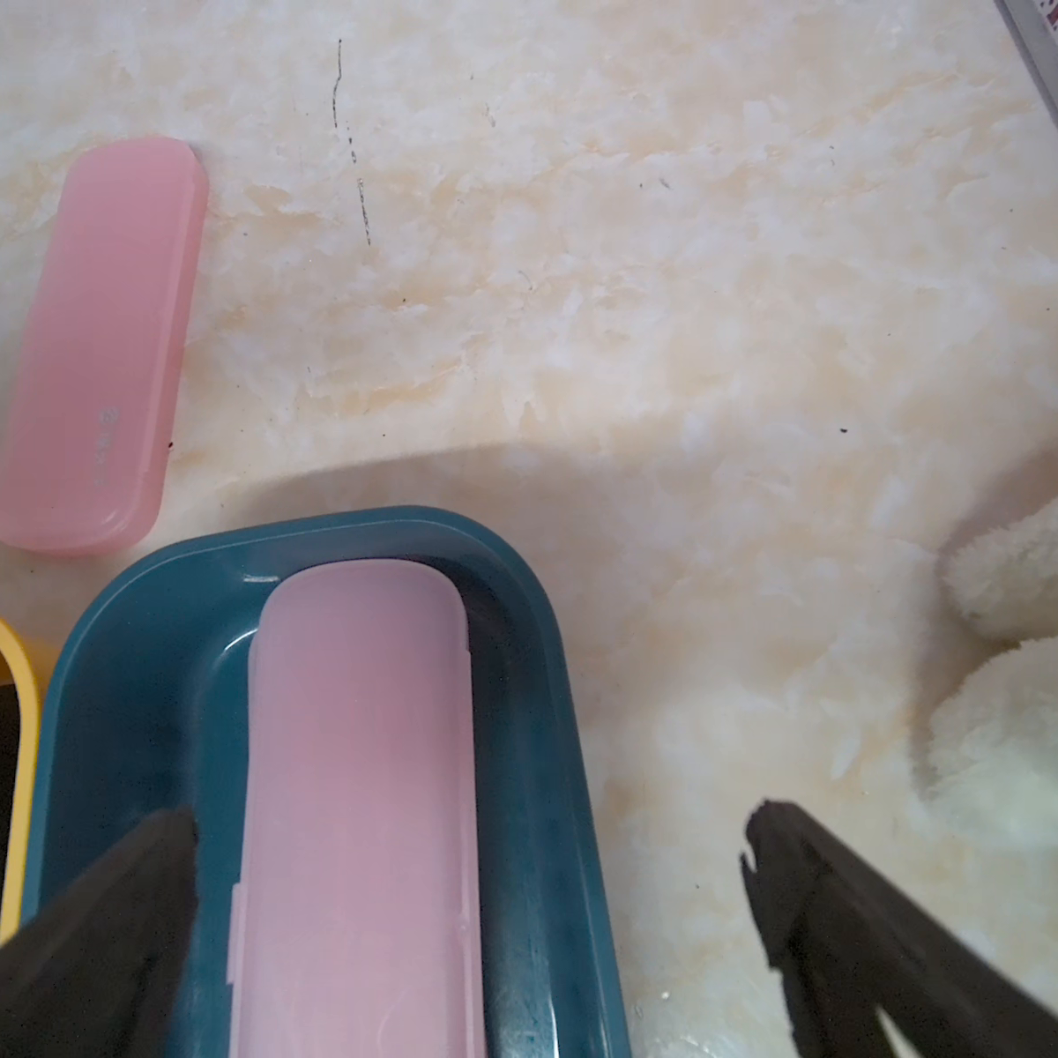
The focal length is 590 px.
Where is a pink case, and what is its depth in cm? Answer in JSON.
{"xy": [81, 468], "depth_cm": 27.7}
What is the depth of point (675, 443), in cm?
27.0
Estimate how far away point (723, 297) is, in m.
0.290
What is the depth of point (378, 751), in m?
0.206
